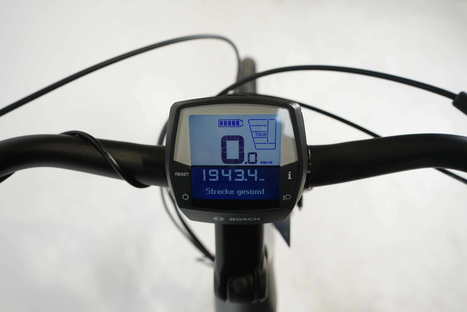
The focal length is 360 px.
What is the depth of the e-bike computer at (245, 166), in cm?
25.1
